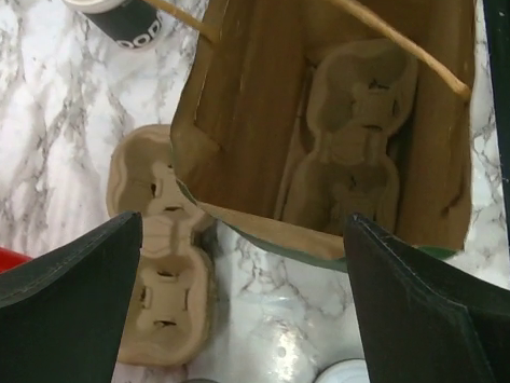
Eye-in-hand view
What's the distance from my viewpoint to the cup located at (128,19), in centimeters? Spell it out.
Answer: Forty-five centimetres.
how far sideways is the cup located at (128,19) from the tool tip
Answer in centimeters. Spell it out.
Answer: Thirteen centimetres to the left.
